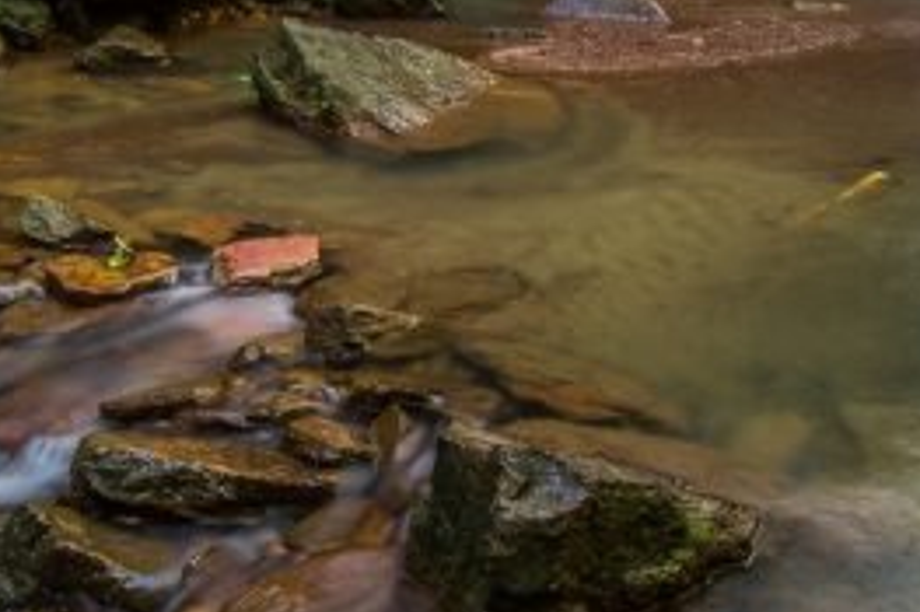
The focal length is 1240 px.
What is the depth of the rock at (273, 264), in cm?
410.5
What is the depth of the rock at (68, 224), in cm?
429.3
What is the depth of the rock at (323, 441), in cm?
302.7
